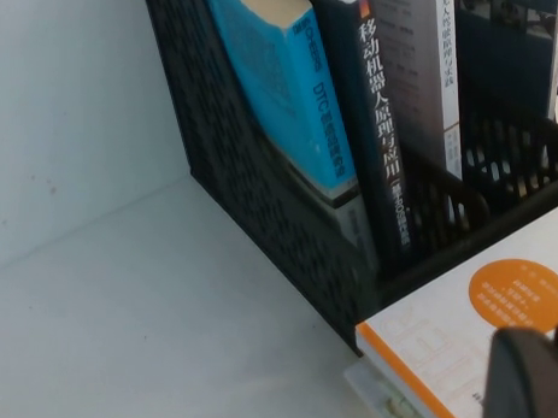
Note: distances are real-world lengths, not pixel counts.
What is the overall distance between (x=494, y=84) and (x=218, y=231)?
9.43 inches

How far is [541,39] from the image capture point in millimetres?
463

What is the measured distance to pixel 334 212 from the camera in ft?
1.38

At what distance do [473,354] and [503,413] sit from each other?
29.9 centimetres

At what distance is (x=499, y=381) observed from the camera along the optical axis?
0.352 feet

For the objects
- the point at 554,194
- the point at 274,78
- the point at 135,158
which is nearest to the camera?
the point at 274,78

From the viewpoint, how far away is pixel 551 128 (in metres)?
0.51

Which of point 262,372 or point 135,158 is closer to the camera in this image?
point 262,372

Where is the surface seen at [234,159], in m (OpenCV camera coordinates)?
(-0.032, -0.035, 0.514)

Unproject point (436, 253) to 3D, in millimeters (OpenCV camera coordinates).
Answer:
(94, 27, 440)

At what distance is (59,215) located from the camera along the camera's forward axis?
0.59m

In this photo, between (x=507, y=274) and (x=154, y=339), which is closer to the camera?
(x=507, y=274)

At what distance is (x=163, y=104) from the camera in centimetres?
58.7

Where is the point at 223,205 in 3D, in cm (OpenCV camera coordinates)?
(-4.6, -0.3, 60.4)

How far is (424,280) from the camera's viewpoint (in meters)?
0.44

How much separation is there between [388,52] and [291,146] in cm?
8.5

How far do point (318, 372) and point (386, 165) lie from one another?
0.17m

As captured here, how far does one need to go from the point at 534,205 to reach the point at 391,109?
147 mm

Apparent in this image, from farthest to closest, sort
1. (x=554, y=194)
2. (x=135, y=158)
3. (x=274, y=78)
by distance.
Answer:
(x=135, y=158)
(x=554, y=194)
(x=274, y=78)

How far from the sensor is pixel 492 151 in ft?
1.82

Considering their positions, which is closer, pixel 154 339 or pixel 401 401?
pixel 401 401

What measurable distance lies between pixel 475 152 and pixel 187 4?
0.26 meters

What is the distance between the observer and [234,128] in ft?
1.57
